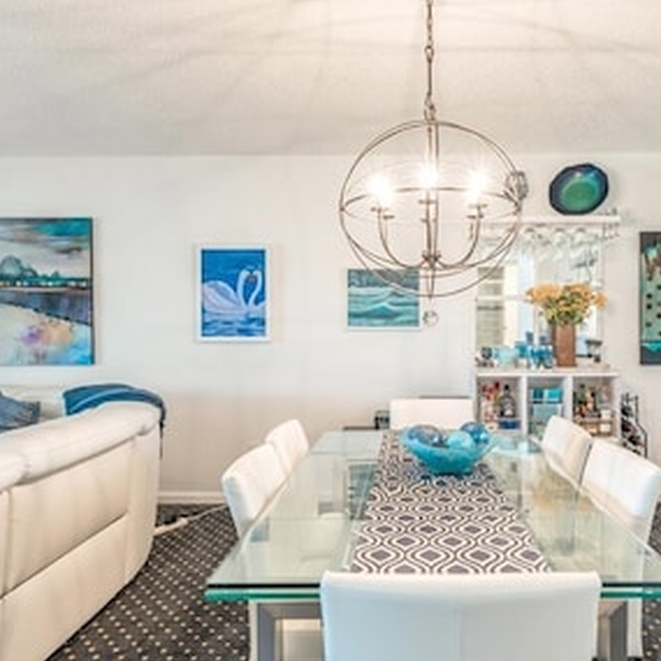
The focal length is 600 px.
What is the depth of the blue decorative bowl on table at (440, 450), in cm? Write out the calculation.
Opposite edges: (402, 444), (490, 440)
Actual span ≈ 31.3 cm
Span in the image = √((490 - 402)² + (444 - 440)²) = 88 px
Distance = focal length × actual span / span in the image = 600 × 31.3 / 88 = 213.4 cm
